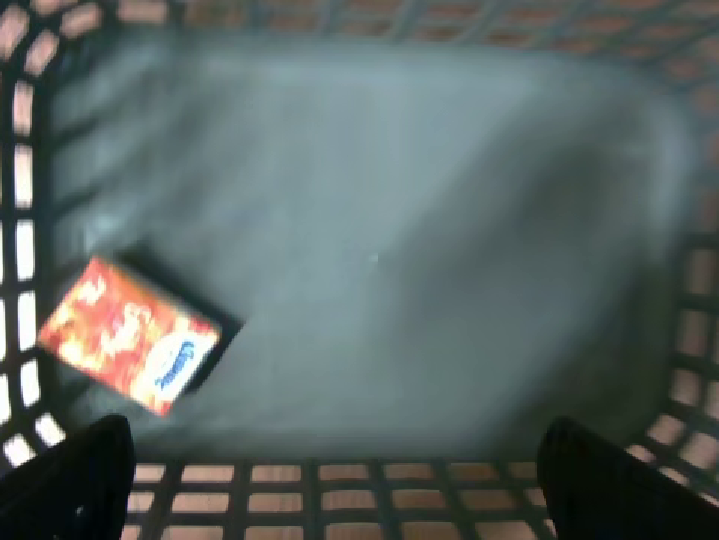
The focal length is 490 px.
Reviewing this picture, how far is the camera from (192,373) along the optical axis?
0.25 m

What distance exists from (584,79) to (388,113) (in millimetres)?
117

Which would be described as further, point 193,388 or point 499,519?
point 193,388

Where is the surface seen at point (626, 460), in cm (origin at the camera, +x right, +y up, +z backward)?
(4.0, -2.9, -7.5)

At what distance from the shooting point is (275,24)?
24.3cm

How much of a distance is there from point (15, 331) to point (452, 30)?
260mm

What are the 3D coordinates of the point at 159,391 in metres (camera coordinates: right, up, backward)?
(-0.103, -0.062, -0.244)

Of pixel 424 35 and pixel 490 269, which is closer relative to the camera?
pixel 424 35

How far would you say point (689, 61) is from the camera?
267 millimetres

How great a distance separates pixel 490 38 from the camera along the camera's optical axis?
255 mm

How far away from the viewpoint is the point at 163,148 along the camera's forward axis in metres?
0.26

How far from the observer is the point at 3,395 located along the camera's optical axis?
21.8cm

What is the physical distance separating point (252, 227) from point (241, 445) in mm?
126

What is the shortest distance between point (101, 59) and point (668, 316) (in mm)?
352

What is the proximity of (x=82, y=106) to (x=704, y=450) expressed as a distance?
14.81 inches

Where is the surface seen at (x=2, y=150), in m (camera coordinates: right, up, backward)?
(-0.162, 0.054, -0.211)

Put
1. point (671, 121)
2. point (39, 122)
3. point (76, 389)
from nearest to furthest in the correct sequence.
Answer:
point (39, 122) → point (76, 389) → point (671, 121)

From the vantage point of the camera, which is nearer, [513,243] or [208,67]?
[208,67]

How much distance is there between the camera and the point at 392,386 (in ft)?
0.95

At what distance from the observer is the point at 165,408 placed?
0.25 metres

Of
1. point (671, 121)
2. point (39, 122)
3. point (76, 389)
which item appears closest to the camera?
point (39, 122)

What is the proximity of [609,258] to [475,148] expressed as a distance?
0.11 meters

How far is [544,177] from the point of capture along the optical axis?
0.959ft
